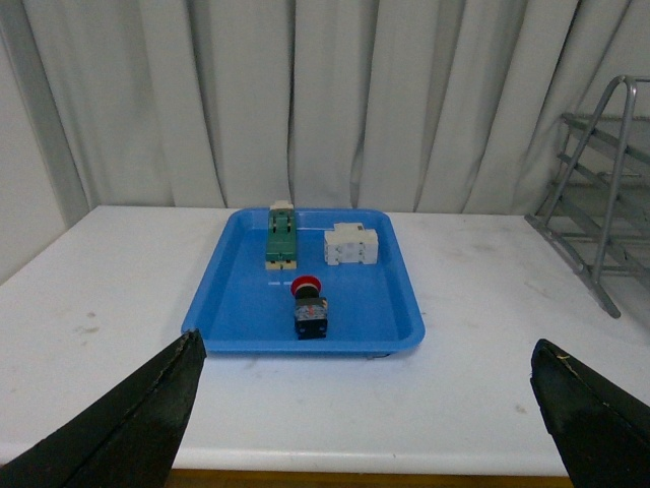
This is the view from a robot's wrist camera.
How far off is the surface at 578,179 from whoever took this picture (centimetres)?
Estimated at 65.7 centimetres.

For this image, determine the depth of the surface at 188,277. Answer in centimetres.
The depth is 58.1 centimetres.

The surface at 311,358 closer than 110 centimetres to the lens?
yes

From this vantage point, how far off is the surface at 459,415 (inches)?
It's roughly 15.4 inches from the lens.

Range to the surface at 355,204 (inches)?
Maybe 29.5 inches.

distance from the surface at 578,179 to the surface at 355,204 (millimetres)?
They're about 370 millimetres apart.

